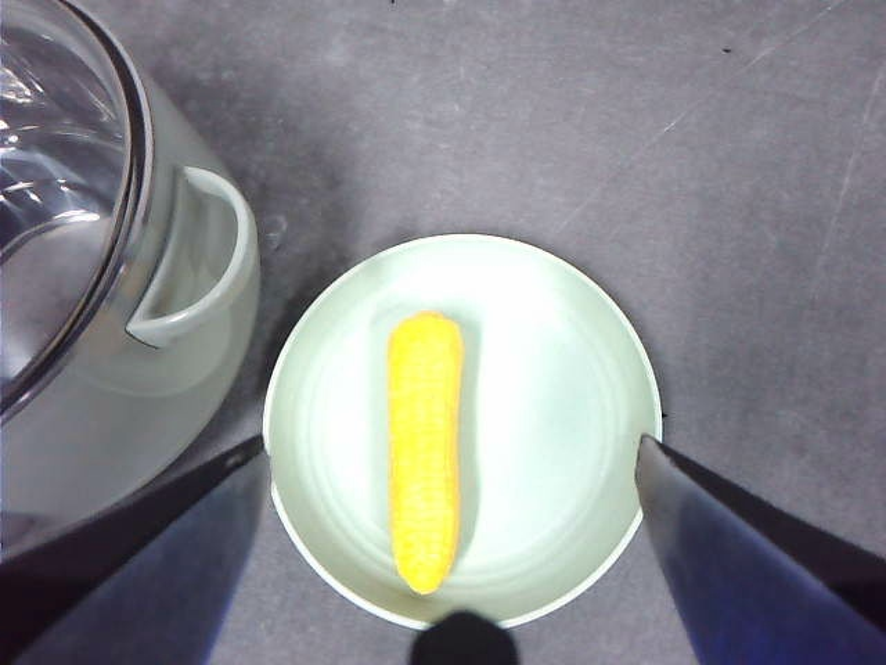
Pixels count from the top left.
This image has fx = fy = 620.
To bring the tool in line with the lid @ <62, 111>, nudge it left.
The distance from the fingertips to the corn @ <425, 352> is 7 inches.
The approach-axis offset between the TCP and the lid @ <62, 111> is 9 inches.
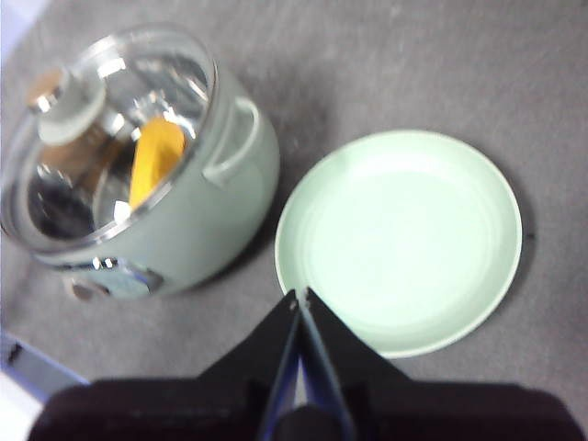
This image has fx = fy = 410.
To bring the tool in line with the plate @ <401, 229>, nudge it right.
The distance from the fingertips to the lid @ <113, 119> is 16 inches.
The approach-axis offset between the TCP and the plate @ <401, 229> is 9 inches.
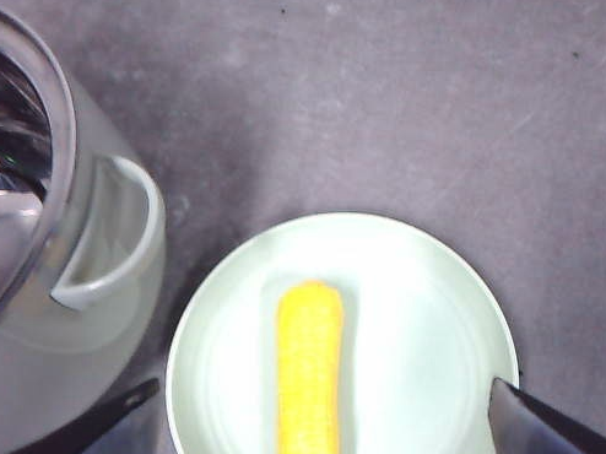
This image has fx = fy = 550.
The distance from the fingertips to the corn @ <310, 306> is 7 inches.
